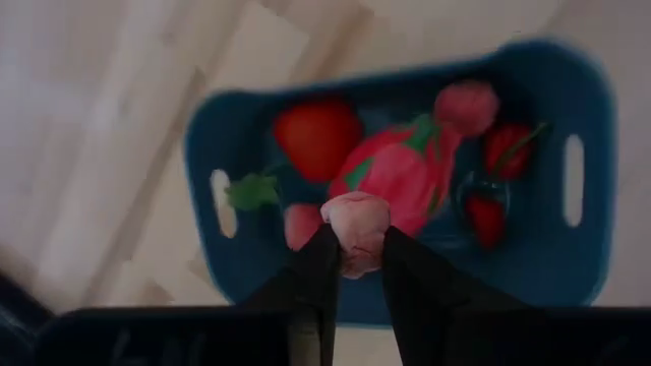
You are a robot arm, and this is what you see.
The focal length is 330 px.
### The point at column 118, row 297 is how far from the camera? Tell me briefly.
10.1 inches, roughly.

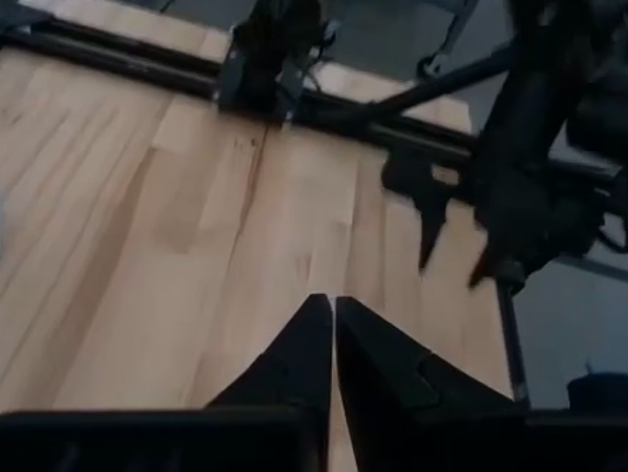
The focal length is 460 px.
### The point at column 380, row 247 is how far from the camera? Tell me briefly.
23.5 inches, roughly.

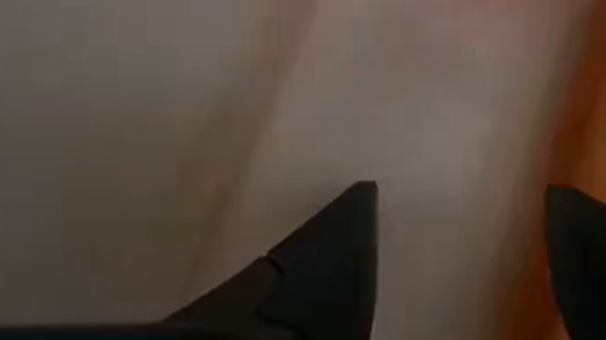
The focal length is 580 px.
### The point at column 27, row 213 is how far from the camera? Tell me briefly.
4.1 inches, roughly.

